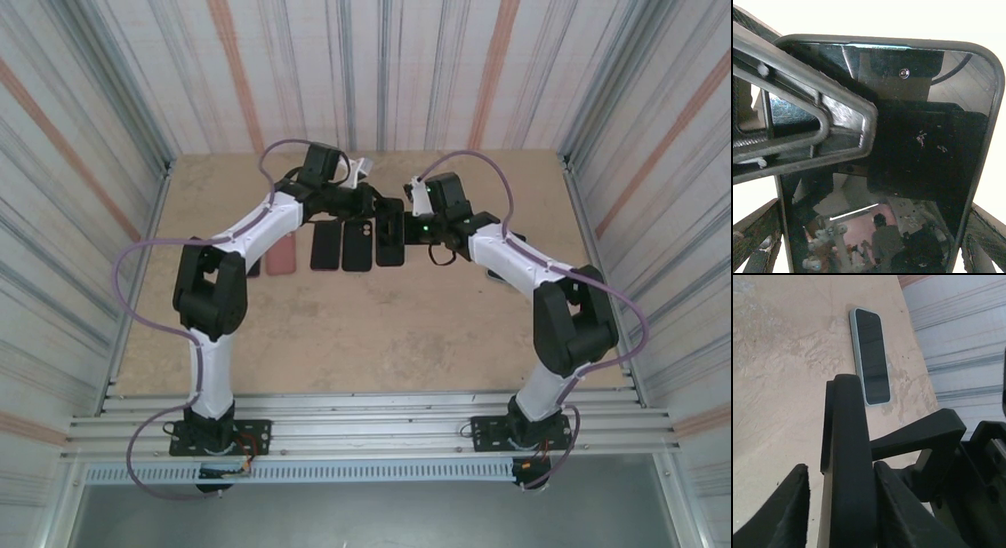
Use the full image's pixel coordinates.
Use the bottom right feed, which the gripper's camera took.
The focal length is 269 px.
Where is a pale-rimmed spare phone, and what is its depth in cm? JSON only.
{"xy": [870, 356], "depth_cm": 41.2}
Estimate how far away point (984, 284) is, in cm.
53.1
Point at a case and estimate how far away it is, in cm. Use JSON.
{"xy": [846, 453], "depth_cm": 7.7}
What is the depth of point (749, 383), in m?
0.263
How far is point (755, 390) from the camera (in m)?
0.266
